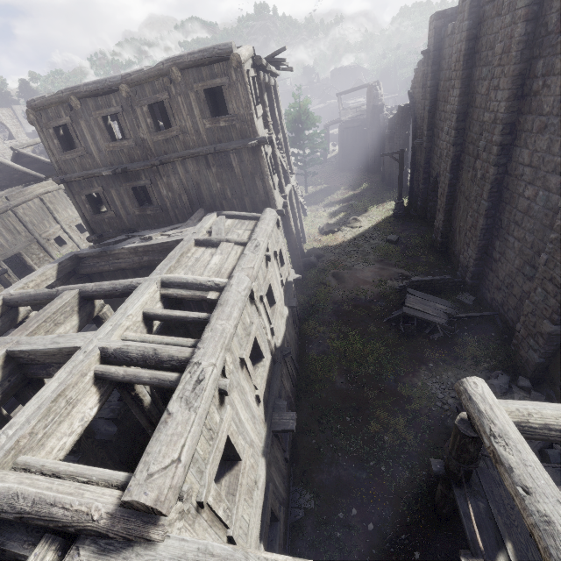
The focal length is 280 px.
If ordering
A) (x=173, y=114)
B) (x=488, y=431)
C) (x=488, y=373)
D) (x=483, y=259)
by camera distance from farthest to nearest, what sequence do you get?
(x=483, y=259)
(x=173, y=114)
(x=488, y=373)
(x=488, y=431)

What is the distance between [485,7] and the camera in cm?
1071

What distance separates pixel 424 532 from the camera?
6527mm

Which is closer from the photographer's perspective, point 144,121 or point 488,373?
point 488,373

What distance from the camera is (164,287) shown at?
22.2ft

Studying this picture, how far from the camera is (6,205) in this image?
19125 mm

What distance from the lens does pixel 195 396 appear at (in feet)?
12.8

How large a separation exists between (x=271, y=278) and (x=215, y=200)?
5.59 metres

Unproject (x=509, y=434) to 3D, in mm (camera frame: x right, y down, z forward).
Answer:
(2641, 1773, 3232)

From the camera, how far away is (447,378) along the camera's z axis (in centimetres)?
996

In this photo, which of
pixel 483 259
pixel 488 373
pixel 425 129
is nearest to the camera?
pixel 488 373

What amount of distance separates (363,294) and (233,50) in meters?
11.3

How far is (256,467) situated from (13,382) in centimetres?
497

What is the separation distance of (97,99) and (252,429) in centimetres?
1301

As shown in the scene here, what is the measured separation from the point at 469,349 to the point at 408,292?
3206 mm

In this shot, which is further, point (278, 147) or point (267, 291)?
point (278, 147)

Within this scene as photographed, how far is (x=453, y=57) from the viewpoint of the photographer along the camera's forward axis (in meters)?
12.8

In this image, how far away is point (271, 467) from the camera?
6422 millimetres

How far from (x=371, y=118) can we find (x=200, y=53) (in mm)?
24719

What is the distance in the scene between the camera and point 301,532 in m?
6.88

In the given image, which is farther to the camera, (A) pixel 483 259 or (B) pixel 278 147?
(B) pixel 278 147

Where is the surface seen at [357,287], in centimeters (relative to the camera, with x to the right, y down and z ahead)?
(407, 35, 1490)

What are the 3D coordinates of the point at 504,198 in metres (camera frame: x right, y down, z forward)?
(8.26, -3.02, 10.34)
